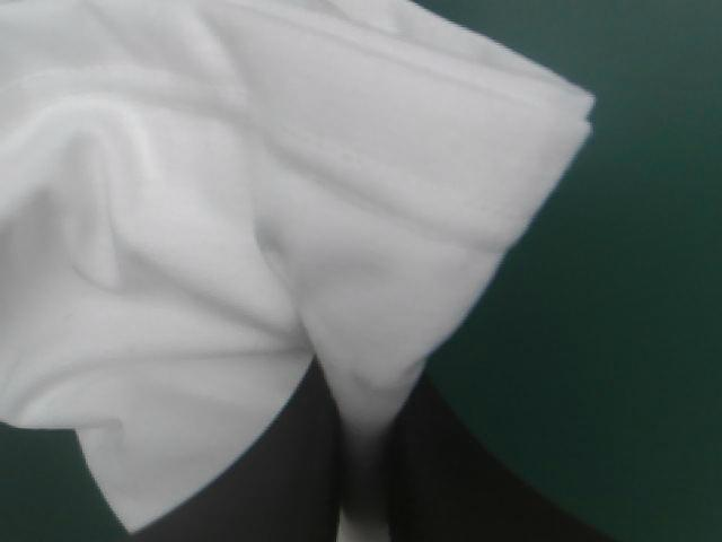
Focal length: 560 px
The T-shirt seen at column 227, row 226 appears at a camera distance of 152 mm.
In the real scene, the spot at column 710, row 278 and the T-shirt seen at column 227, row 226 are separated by 130 mm, point to point.
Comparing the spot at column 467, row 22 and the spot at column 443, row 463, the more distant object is the spot at column 467, row 22.
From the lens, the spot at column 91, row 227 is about 159 mm away.
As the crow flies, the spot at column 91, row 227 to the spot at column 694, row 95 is 161 mm.
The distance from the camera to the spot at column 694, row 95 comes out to 136 mm.
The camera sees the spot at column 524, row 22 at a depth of 134 mm.
